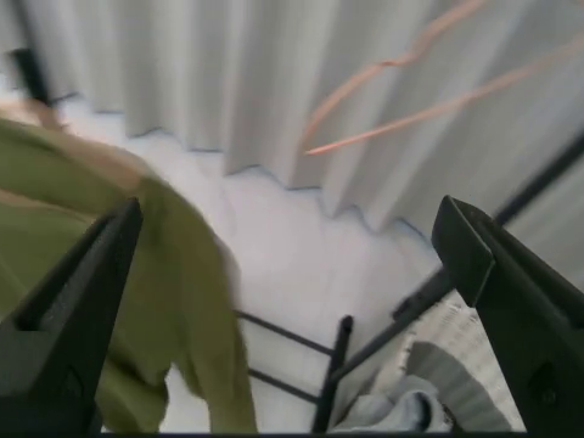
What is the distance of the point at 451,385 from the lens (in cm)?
93.2

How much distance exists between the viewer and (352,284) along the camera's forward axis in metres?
1.295

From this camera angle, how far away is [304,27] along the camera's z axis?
1021 mm

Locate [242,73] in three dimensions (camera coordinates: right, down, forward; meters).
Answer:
(-0.147, -0.430, 1.151)

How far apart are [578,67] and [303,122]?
66.2 cm

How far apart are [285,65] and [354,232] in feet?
2.022

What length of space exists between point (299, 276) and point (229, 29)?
767 mm

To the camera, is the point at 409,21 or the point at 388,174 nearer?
the point at 409,21

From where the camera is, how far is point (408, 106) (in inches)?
42.41

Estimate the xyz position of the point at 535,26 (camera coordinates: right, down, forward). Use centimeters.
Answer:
(51.2, -40.7, 86.4)

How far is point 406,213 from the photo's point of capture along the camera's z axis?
1413mm

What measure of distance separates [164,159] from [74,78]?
1.565 feet

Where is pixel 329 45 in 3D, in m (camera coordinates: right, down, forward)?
(0.093, -0.444, 1.013)

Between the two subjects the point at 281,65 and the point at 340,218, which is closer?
the point at 281,65

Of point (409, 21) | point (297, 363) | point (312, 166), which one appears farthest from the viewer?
point (312, 166)

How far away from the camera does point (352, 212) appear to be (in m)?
1.464

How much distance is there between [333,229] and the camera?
1.406 m

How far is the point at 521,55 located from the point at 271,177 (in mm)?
851

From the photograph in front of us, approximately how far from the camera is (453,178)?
4.042 feet

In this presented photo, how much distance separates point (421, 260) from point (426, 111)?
557mm

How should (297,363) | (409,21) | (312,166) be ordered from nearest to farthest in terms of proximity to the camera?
1. (409,21)
2. (297,363)
3. (312,166)

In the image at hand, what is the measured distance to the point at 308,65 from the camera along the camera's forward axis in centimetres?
108.1

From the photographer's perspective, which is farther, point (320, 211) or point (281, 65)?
point (320, 211)
